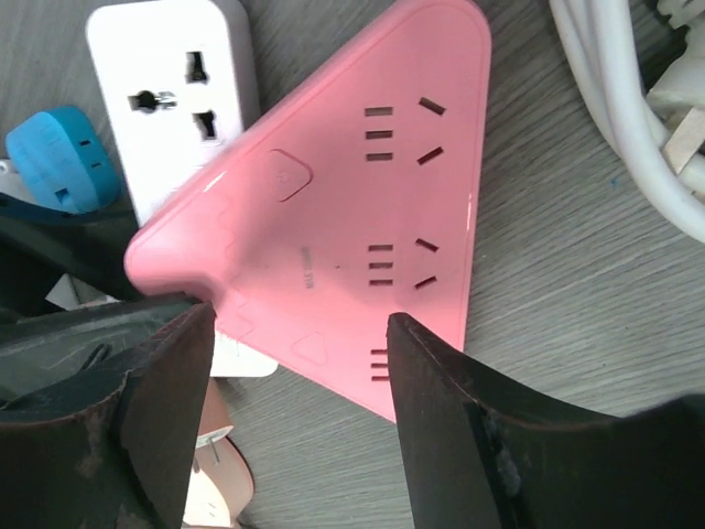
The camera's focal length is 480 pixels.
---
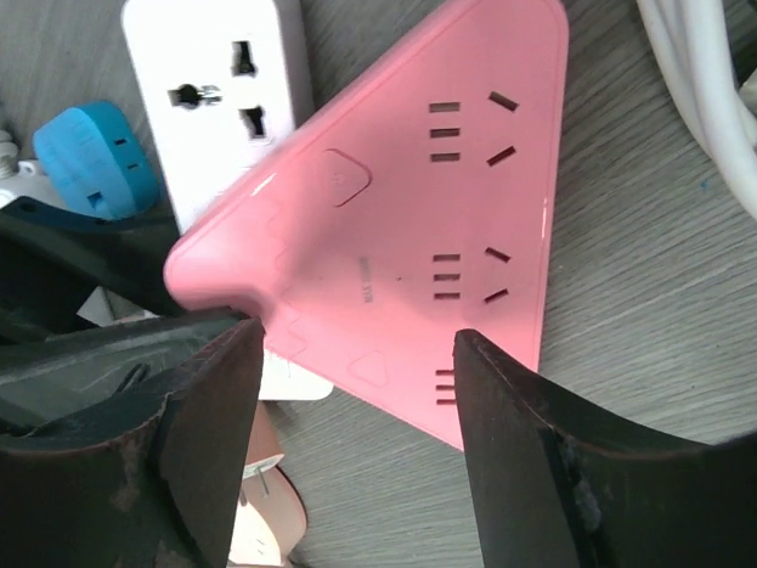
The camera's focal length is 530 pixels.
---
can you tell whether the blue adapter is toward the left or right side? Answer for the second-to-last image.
Left
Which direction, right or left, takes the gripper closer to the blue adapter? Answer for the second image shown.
Left
